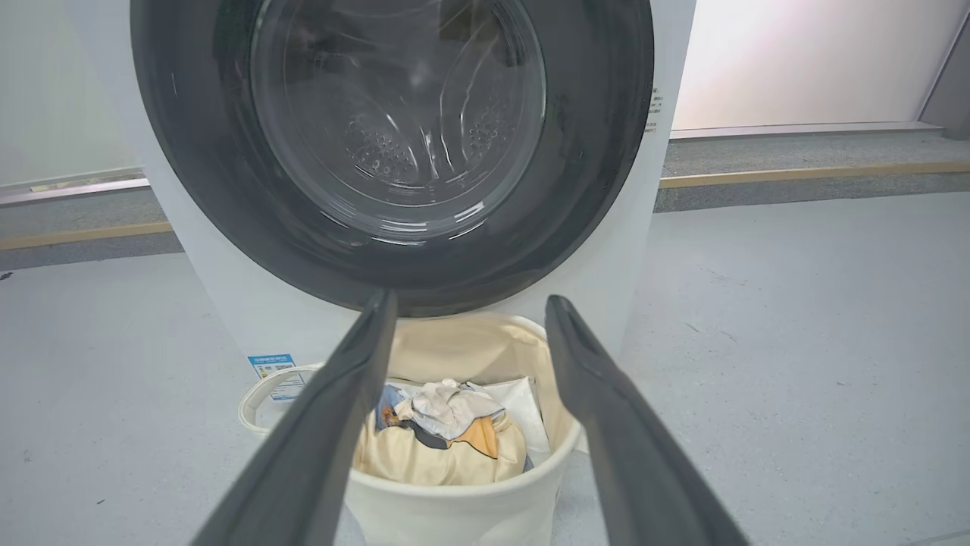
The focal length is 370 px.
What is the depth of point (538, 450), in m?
0.485
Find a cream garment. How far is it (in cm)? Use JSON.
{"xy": [392, 457], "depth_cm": 41.5}
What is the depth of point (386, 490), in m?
0.337
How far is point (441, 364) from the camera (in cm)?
57.1
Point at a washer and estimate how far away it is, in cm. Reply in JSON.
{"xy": [405, 145], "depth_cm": 46.5}
